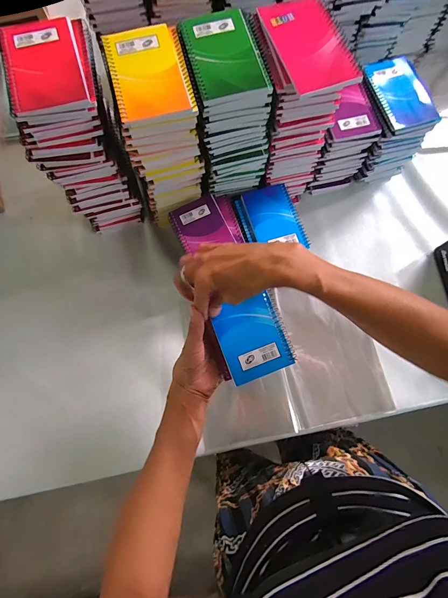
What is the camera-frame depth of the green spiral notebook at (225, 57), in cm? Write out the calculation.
Edge pixels: (210, 14), (238, 99)
Real size across the line of sight ~ 10.9 cm
Size in pixels = sqrt((238 - 210)**2 + (99 - 14)**2) = 89 px
Focal length ~ 300 px
Depth = focal length * real size / size in pixels = 300 * 10.9 / 89 = 36.7 cm
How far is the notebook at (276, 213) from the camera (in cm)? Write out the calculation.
Edge pixels: (281, 184), (307, 248)
Real size across the line of sight ~ 12.0 cm
Size in pixels = sqrt((307 - 281)**2 + (248 - 184)**2) = 69 px
Depth = focal length * real size / size in pixels = 300 * 12.0 / 69 = 52.2 cm
